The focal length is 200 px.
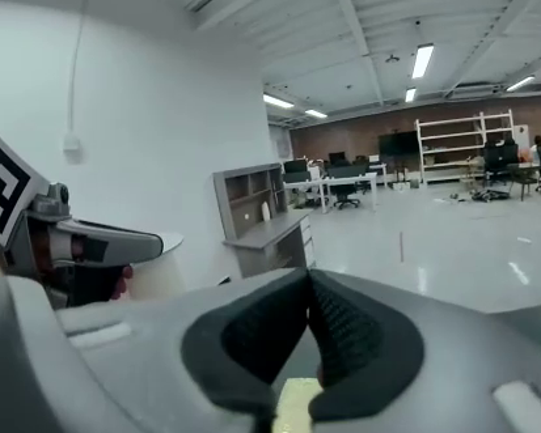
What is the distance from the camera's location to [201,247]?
1.67 metres

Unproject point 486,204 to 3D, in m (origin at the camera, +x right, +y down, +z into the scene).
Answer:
(3.991, 0.022, 2.416)

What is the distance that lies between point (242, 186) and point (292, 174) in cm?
274.2

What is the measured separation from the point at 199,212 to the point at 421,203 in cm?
422.9

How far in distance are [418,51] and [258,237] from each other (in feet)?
9.22

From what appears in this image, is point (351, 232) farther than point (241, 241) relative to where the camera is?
Yes

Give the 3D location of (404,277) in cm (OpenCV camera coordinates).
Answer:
(131.7, 69.2, 175.2)

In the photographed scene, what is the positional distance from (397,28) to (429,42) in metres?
0.79

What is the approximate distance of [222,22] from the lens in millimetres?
1520

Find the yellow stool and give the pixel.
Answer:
(292, 414)

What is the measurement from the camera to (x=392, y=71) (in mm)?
2697

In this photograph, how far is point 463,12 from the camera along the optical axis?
2.645ft

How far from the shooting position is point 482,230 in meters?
1.85

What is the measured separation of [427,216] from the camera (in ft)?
9.38

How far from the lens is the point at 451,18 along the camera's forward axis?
3.235ft

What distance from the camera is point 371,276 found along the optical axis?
195.7 centimetres

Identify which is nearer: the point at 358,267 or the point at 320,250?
the point at 358,267
